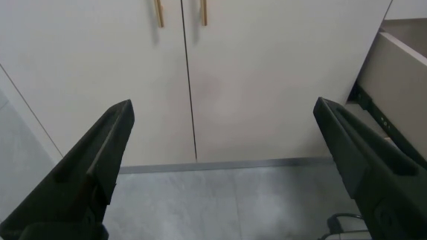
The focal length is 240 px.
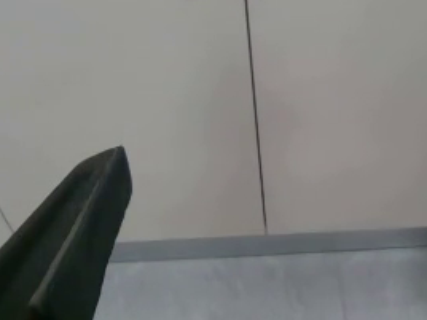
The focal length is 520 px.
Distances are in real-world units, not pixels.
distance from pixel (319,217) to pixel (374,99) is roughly 0.227 m
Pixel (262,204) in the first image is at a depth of 0.781 m.
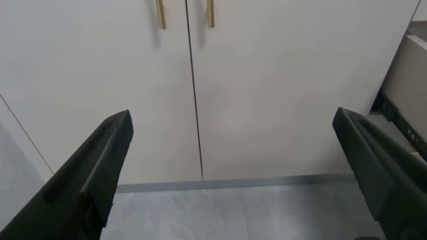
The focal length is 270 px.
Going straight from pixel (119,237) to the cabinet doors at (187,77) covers 0.509 m.
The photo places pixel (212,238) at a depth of 0.740 m.
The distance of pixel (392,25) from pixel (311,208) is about 0.536 m.
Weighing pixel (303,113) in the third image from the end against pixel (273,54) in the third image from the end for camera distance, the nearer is pixel (273,54) in the third image from the end.
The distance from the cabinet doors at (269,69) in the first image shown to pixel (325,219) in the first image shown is 0.507 m.
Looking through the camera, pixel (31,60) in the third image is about 0.490 m away.
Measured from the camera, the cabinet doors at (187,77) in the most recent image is 0.538 m away.
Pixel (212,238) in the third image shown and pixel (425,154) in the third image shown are 0.540 m apart.
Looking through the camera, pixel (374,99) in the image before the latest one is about 0.656 m away.
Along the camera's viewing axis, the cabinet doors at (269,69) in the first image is 0.550 m out.
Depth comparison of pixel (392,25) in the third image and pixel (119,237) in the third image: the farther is pixel (119,237) in the third image.
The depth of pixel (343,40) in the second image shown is 0.609 m.
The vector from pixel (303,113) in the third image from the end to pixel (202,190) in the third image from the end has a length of 0.412 m.
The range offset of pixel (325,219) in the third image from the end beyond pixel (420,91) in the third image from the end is 0.310 m.
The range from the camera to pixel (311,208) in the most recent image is 0.799 m.
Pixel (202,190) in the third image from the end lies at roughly 0.817 m from the camera.
